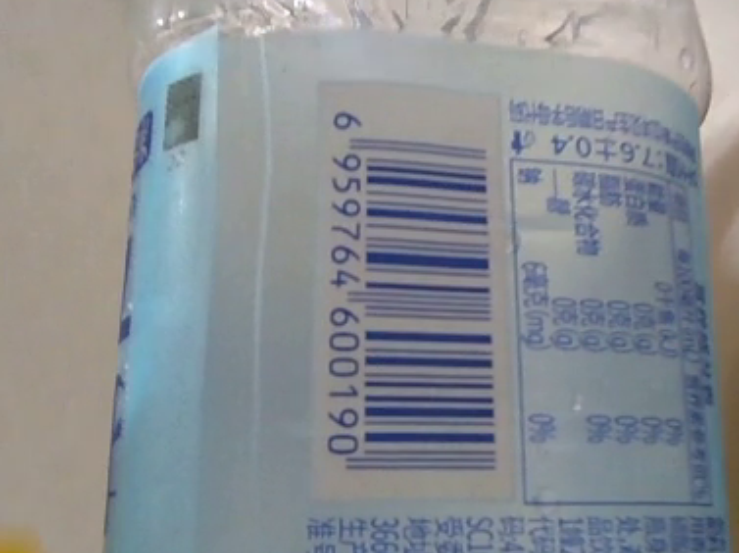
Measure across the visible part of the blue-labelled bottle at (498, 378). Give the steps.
Real size ≈ 5.0 cm
Edge pixels: (118, 378), (714, 378)
Apparent size = 714 - 118 = 596 px
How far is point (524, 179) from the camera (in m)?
0.064
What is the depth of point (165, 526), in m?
0.056
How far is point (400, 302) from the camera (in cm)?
6.0
